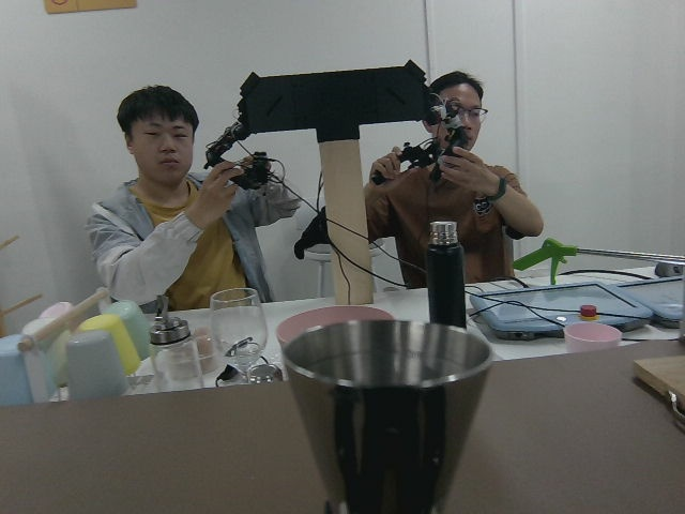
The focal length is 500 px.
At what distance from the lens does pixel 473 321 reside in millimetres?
1035

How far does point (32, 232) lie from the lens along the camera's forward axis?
7.702 ft

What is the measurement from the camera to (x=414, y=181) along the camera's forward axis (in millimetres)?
1591

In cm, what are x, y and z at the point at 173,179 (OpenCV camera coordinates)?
(-45.7, -21.8, 134.7)

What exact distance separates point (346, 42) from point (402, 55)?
0.904ft

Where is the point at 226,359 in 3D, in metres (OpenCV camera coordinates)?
(-0.156, 0.133, 0.668)

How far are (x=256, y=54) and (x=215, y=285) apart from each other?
1.357m

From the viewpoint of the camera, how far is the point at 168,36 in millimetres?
2247

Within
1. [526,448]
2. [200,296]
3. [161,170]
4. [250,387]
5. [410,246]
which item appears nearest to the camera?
[526,448]

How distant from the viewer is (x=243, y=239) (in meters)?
1.451

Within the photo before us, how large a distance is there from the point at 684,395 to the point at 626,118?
97.30 inches

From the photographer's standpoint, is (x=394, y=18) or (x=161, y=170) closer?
(x=161, y=170)

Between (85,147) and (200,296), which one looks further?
(85,147)

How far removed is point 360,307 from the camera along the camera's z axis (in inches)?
35.03

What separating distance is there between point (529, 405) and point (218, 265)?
3.483 feet

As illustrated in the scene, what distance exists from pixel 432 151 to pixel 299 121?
0.354 metres

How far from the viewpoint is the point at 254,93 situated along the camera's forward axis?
110.3 centimetres

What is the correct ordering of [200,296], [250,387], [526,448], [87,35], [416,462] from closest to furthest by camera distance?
[416,462] < [526,448] < [250,387] < [200,296] < [87,35]

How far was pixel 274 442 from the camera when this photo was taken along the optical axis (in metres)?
0.479

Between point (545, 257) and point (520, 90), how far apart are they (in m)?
1.509

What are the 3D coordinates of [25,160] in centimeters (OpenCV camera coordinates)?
(-146.7, -46.1, 228.9)

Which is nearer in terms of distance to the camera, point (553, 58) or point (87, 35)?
point (87, 35)

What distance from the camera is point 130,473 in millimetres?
448
